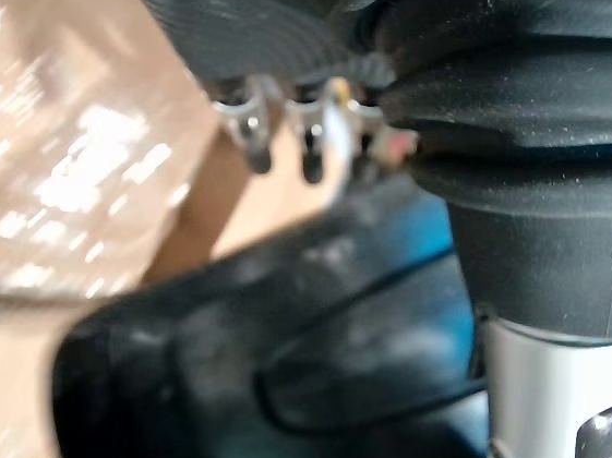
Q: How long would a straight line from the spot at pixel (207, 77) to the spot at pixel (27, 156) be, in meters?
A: 0.132 m
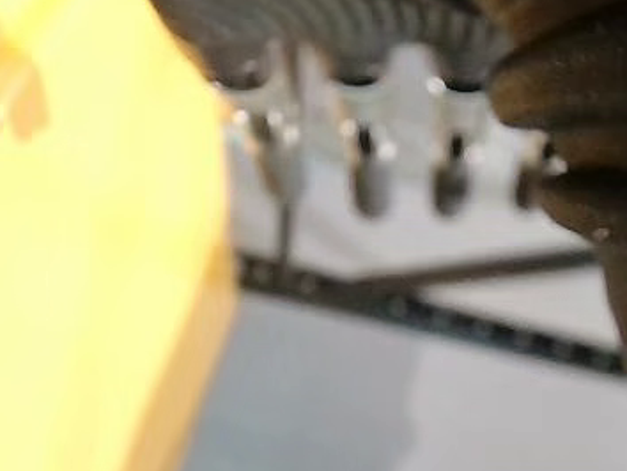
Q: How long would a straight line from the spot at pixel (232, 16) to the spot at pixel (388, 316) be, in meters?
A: 0.564 m
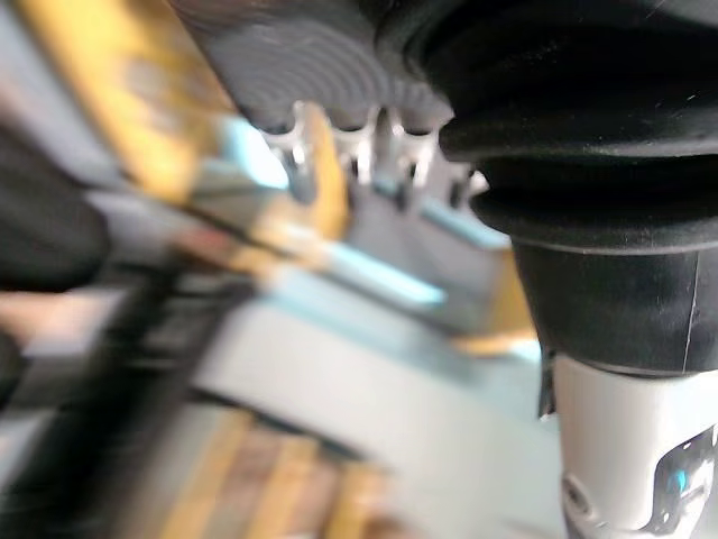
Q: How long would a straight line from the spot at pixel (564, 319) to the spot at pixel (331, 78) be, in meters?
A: 0.072 m
